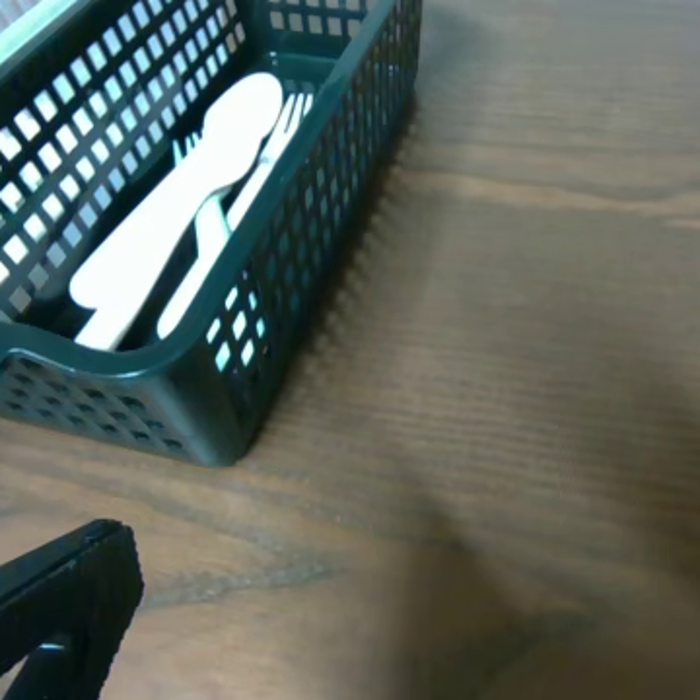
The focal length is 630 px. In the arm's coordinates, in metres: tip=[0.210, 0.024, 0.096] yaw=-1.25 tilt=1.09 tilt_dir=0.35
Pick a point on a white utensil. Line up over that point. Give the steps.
White utensil: at (115, 279)
Going straight down, the gripper lands at: (448, 699)
Error right in the image ≈ -0.140 m
Error up in the image ≈ 0.155 m
Image right, in the arm's axes = (cos(yaw), sin(yaw)) = (cos(-1.25), sin(-1.25)) = (0.315, -0.949)
Image up, in the arm's axes = (-sin(yaw), cos(yaw)) = (0.949, 0.315)
Move = error right · image right + error up · image up = -0.140 · (0.315, -0.949) + 0.155 · (0.949, 0.315) = (0.103, 0.182) m
New position = tip + move = (0.210, 0.024) + (0.103, 0.182) = (0.313, 0.206) m
Distance to move = √(0.103² + 0.182²) = 0.209 m
Lined up before moving (within 0.02 m)? 0.209 ≥ 0.02, so no
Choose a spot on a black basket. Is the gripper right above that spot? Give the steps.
Black basket: at (129, 65)
Going straight down, the gripper lands at: (448, 699)
Error right in the image ≈ -0.142 m
Error up in the image ≈ 0.245 m
Image right, in the arm's axes = (cos(yaw), sin(yaw)) = (cos(-1.25), sin(-1.25)) = (0.315, -0.949)
Image up, in the arm's axes = (-sin(yaw), cos(yaw)) = (0.949, 0.315)
Move = error right · image right + error up · image up = -0.142 · (0.315, -0.949) + 0.245 · (0.949, 0.315) = (0.188, 0.212) m
New position = tip + move = (0.210, 0.024) + (0.188, 0.212) = (0.398, 0.236) m
Distance to move = √(0.188² + 0.212²) = 0.283 m
Lined up (within 0.02 m)? 0.283 ≥ 0.02, so no
